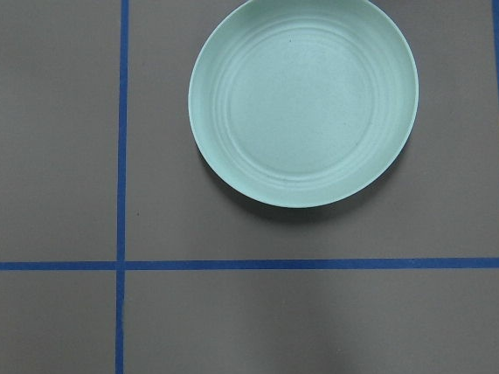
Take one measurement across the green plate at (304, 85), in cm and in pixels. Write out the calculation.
Real span ~ 23.0 cm
Opposite edges: (189, 103), (417, 103)
Span in the image = 417 - 189 = 228 px
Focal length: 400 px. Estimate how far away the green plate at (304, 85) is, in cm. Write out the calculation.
Distance = focal length * real span / span in the image = 400 * 23.0 / 228 = 40.4 cm
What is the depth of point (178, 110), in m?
0.463
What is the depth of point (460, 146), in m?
0.404
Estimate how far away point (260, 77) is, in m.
0.442
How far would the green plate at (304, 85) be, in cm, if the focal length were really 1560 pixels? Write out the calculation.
Distance = focal length * real span / span in the image = 1560 * 23.0 / 228 = 157.4 cm
